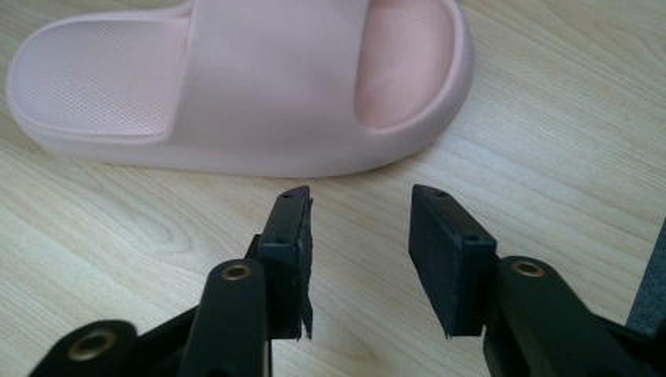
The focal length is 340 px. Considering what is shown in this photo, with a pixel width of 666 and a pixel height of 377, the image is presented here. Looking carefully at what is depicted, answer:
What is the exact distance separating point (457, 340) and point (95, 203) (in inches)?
8.59

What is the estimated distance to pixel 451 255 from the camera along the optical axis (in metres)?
0.078

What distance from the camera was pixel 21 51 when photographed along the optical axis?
0.193 meters

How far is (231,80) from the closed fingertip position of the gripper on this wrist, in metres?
0.076

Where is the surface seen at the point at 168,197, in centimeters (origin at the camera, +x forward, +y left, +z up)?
(20.0, 9.6, -0.5)

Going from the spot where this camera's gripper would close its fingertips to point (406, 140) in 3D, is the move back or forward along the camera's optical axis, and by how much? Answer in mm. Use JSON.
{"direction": "forward", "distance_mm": 56}

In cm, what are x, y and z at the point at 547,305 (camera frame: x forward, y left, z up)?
(6.0, -3.8, -2.1)

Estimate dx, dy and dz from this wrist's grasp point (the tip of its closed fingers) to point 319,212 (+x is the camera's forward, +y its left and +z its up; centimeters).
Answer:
(8.0, 1.6, -0.7)

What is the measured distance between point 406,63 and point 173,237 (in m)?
0.161

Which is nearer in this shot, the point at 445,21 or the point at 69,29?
the point at 445,21

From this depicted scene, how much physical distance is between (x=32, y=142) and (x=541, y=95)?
12.32 inches

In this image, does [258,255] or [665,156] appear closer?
[258,255]

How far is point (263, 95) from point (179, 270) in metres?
0.112

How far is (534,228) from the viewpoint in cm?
18.4

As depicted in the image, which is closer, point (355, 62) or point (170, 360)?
point (170, 360)

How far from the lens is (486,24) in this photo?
0.696ft

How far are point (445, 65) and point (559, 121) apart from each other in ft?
0.279

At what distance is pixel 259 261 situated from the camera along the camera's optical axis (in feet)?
0.251

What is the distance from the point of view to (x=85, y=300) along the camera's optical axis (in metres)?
0.189

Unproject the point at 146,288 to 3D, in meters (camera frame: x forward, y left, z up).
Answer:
(0.189, 0.103, -0.056)

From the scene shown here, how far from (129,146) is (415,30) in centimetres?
16.2

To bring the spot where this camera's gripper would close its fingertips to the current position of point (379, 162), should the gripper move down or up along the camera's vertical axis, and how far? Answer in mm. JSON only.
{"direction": "up", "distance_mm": 20}

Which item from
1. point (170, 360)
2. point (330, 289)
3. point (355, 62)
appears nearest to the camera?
point (170, 360)

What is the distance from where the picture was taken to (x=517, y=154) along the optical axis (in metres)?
0.193

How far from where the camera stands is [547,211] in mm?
185

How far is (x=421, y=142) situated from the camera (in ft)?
0.567

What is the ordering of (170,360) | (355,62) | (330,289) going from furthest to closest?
(330,289)
(355,62)
(170,360)
